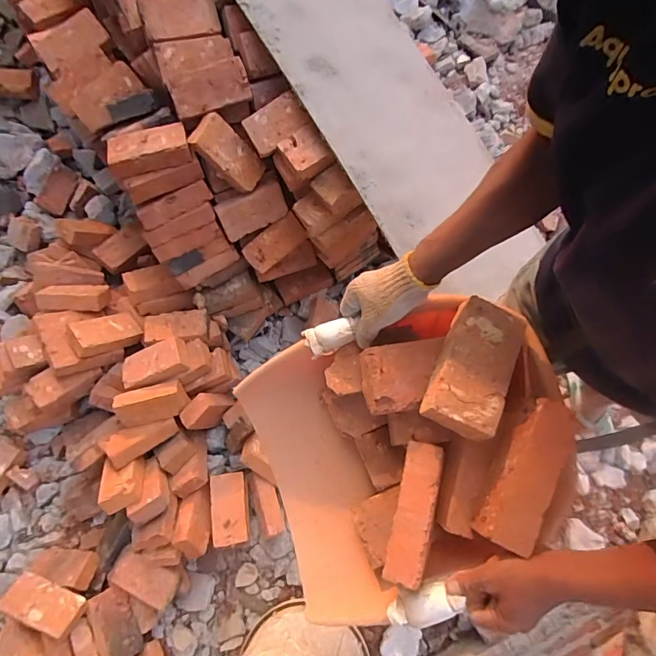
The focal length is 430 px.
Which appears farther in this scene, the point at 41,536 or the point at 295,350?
the point at 41,536

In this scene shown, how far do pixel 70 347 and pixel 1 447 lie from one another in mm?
393

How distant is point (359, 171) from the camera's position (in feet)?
2.775

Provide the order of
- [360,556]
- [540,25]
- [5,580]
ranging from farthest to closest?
1. [540,25]
2. [5,580]
3. [360,556]

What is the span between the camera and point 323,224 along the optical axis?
933 mm

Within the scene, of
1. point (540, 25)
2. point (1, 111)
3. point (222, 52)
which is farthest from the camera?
point (540, 25)

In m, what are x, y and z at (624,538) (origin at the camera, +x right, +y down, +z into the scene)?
(0.764, 0.542, 1.114)

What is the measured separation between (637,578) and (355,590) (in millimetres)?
334

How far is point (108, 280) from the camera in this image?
1.252 metres

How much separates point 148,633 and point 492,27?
2.202 meters

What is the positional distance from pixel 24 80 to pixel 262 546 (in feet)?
5.003

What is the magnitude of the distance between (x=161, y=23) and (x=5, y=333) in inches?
34.22

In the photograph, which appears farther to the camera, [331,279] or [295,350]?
[331,279]

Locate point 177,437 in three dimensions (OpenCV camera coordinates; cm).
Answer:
(-36.7, 26.7, 105.1)

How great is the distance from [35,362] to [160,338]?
28.6 centimetres

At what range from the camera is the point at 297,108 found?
876mm

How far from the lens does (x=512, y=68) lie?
1595 millimetres

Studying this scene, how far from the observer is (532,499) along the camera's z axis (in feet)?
1.426

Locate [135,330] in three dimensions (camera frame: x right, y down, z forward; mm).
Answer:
(-478, 5, 1072)

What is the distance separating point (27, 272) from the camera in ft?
4.229

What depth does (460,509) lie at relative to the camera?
507mm

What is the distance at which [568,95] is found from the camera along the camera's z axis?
264 mm

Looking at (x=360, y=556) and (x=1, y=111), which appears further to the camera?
(x=1, y=111)
